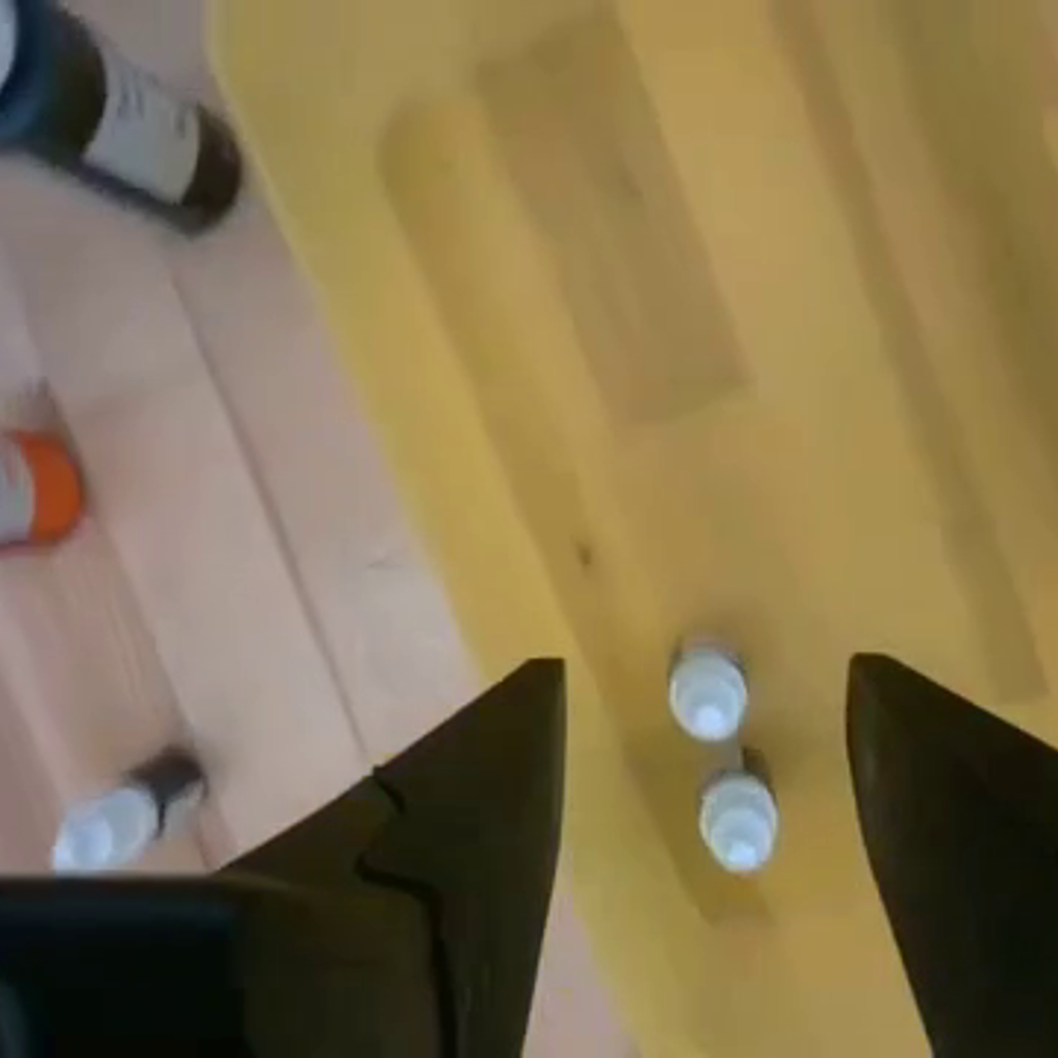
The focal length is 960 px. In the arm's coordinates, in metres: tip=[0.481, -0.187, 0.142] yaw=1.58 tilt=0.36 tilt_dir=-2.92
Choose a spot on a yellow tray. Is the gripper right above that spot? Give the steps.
Yellow tray: pixel (871, 318)
Spot straight below the gripper: (714, 613)
Offset right in the image ≈ 0.040 m
Offset up in the image ≈ 0.075 m
Image right, in the arm's axes = (cos(yaw), sin(yaw)) = (cos(1.58), sin(1.58)) = (-0.009, 1.000)
Image up, in the arm's axes = (-sin(yaw), cos(yaw)) = (-1.000, -0.009)
Move = offset right × image right + offset up × image up = 0.040 × (-0.009, 1.000) + 0.075 × (-1.000, -0.009) = (-0.075, 0.039) m
New position = tip + move = (0.481, -0.187) + (-0.075, 0.039) = (0.406, -0.148) m
Length of the move = √((-0.075)² + 0.039²) = 0.085 m
Lined up (within 0.02 m)? 0.085 ≥ 0.02, so no
